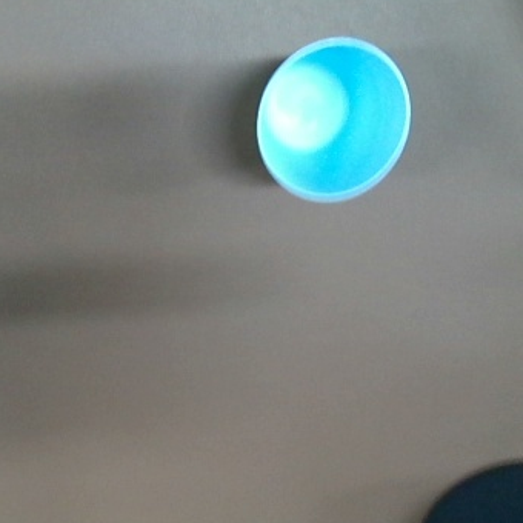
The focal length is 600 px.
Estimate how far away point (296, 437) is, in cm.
47.0
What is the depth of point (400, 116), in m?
0.310
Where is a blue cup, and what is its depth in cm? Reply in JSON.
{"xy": [333, 129], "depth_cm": 35.5}
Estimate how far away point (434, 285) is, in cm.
41.4
